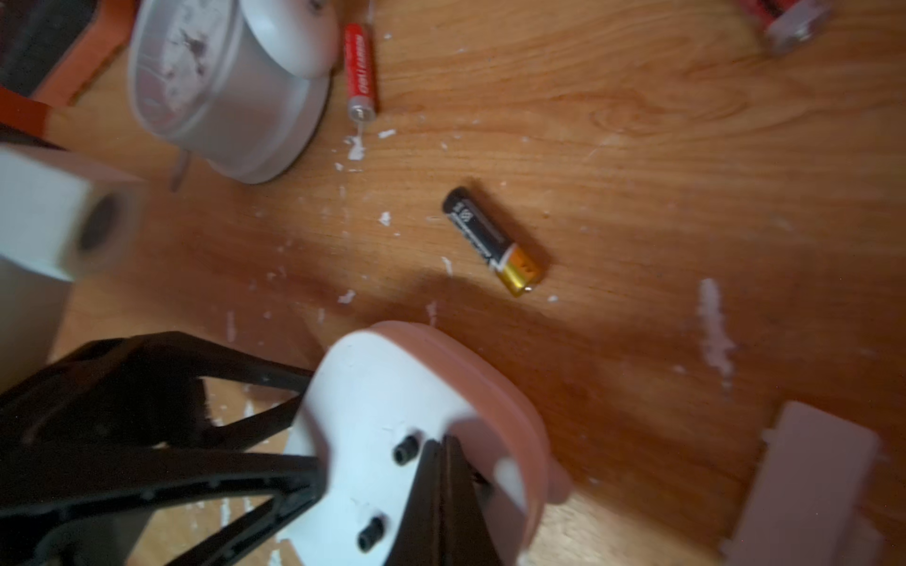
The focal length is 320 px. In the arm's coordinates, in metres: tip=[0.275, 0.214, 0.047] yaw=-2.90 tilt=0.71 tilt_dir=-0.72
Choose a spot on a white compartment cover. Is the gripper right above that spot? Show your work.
White compartment cover: at (808, 480)
Going straight down, the gripper lands at: (488, 417)
Error right in the picture ≈ 0.094 m
Error up in the picture ≈ -0.003 m
Picture right, in the arm's axes = (cos(yaw), sin(yaw)) = (cos(-2.90), sin(-2.90)) = (-0.971, -0.239)
Picture up, in the arm's axes = (-sin(yaw), cos(yaw)) = (0.239, -0.971)
Move = error right × picture right + error up × picture up = 0.094 × (-0.971, -0.239) + (-0.003) × (0.239, -0.971) = (-0.092, -0.020) m
Target = tip + move = (0.275, 0.214) + (-0.092, -0.020) = (0.183, 0.194) m
Distance to move = √((-0.092)² + (-0.020)²) = 0.094 m
Lined up (within 0.02 m)? 0.094 ≥ 0.02, so no
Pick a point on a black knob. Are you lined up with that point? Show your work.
Black knob: at (406, 448)
Going straight down, the gripper lands at: (488, 417)
Error right in the picture ≈ -0.012 m
Error up in the picture ≈ 0.001 m
Picture right, in the arm's axes = (cos(yaw), sin(yaw)) = (cos(-2.90), sin(-2.90)) = (-0.971, -0.239)
Picture up, in the arm's axes = (-sin(yaw), cos(yaw)) = (0.239, -0.971)
Move = error right × picture right + error up × picture up = -0.012 × (-0.971, -0.239) + 0.001 × (0.239, -0.971) = (0.012, 0.002) m
Target = tip + move = (0.275, 0.214) + (0.012, 0.002) = (0.287, 0.216) m
Distance to move = √(0.012² + 0.002²) = 0.012 m
Lined up (within 0.02 m)? 0.012 < 0.02, so yes
